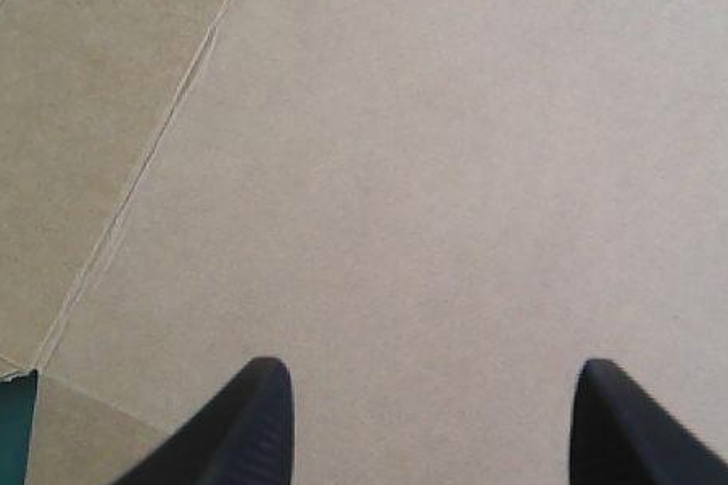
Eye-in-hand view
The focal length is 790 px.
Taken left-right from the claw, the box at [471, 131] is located 2.0 centimeters right.
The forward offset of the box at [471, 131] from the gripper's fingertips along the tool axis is 22.5 centimeters.
